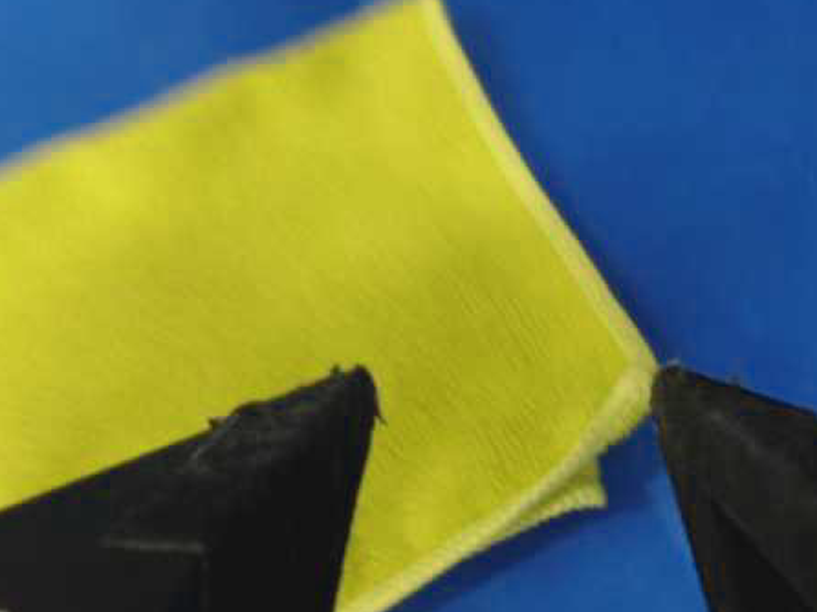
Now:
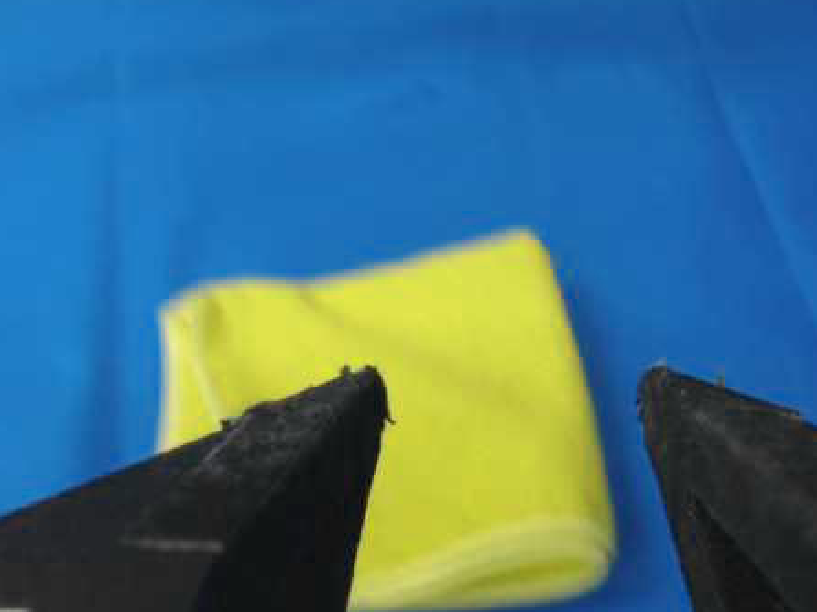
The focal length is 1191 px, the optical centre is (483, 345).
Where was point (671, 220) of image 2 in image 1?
[230, 45]
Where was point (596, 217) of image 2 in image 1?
[115, 73]
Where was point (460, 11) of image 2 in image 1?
out of view
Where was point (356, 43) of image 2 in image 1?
out of view
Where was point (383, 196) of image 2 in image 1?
out of view
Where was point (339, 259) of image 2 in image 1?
out of view
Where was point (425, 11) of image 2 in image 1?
out of view
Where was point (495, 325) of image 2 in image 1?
out of view
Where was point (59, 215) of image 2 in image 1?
out of view
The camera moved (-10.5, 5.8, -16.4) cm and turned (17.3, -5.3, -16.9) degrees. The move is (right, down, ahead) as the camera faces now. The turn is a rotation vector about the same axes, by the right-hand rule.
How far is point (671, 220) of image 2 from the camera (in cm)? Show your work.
Same point in image 1: (230, 45)
Lens distortion: small
Without the rotation = (230, 45) rotated by (-17.3, 5.3, 16.9) degrees = (391, 366)
Parallax in x = 391 - 671 = -280 px
Pixels from centre = 391 - 483 = -92 px
Depth = (focal length * move right - pixels from centre * move ahead) / parallax = (1191 * (-10.5) - (-92) * (-16.4)) / (-280) = (-12505.5 - 1508.8) / (-280) = -14014.3 / (-280) = 50.1 cm
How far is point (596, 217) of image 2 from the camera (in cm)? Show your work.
Same point in image 1: (115, 73)
Lens distortion: small
Without the rotation = (115, 73) rotated by (-17.3, 5.3, 16.9) degrees = (280, 360)
Parallax in x = 280 - 596 = -316 px
Pixels from centre = 280 - 483 = -203 px
Depth = (focal length * move right - pixels from centre * move ahead) / parallax = (1191 * (-10.5) - (-203) * (-16.4)) / (-316) = (-12505.5 - 3329.2) / (-316) = -15834.7 / (-316) = 50.1 cm
